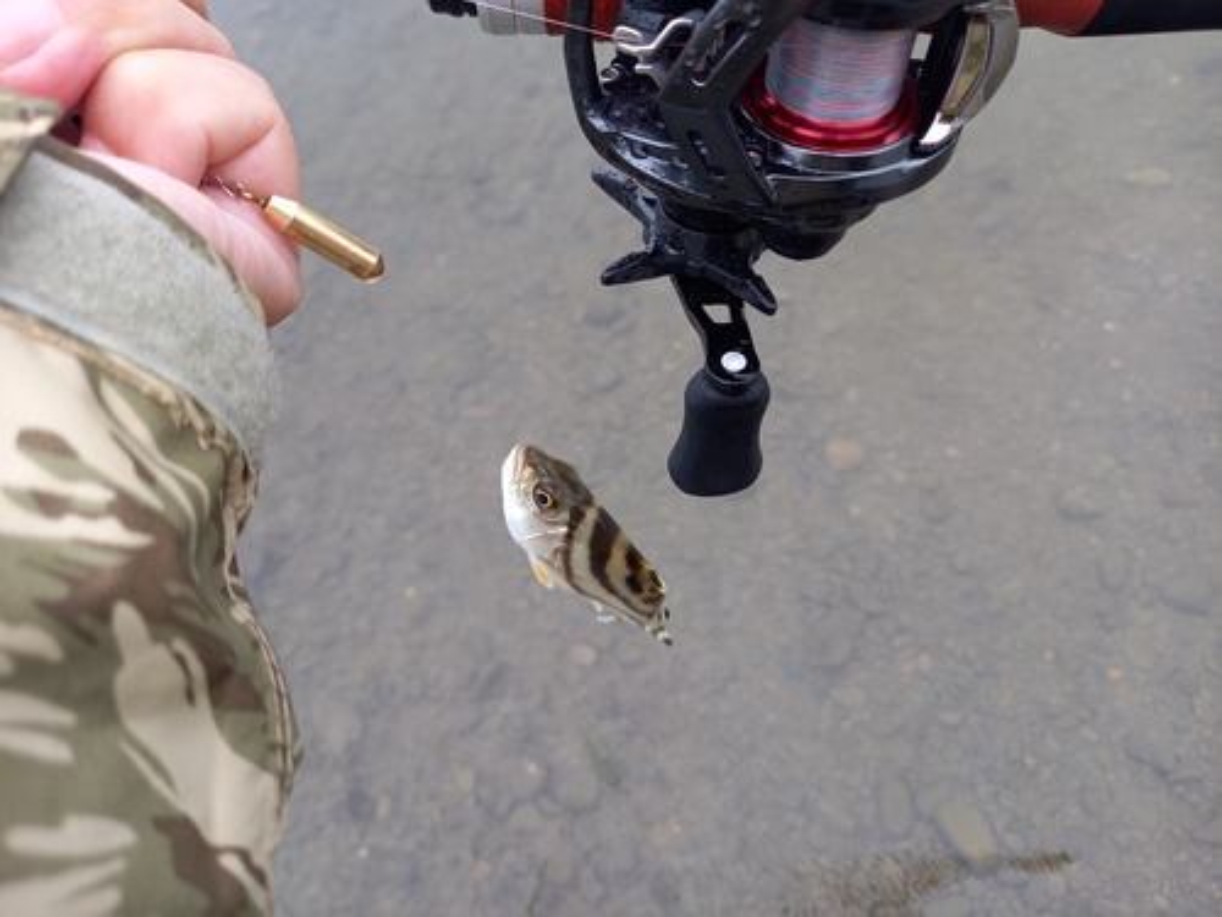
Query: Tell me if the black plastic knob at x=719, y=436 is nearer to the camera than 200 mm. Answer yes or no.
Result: No
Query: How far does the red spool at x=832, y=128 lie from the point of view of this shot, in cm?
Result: 37.1 cm
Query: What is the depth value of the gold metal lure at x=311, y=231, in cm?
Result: 35.4 cm
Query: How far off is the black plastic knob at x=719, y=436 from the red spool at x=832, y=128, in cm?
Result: 9.2 cm
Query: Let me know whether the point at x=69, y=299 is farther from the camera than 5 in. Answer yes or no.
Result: Yes
